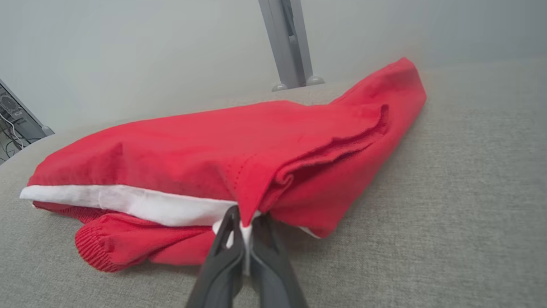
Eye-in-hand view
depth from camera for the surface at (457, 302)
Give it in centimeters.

About 12 centimeters.

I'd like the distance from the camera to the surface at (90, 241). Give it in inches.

About 6 inches.

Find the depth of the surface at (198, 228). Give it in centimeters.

About 14 centimeters.

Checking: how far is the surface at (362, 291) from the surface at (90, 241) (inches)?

About 6 inches.

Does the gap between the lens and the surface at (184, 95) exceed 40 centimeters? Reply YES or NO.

YES.

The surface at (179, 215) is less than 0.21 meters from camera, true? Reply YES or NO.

YES.

